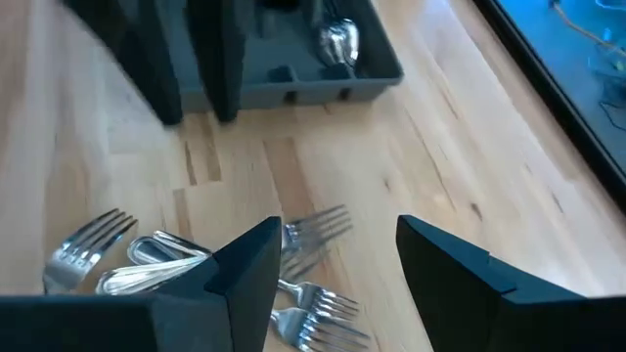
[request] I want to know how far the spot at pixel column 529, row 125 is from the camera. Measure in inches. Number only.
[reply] 16.2
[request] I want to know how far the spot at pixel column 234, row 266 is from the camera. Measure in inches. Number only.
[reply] 2.7
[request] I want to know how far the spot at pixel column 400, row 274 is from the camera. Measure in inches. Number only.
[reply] 11.1
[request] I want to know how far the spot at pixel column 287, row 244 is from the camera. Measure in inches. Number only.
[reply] 10.6
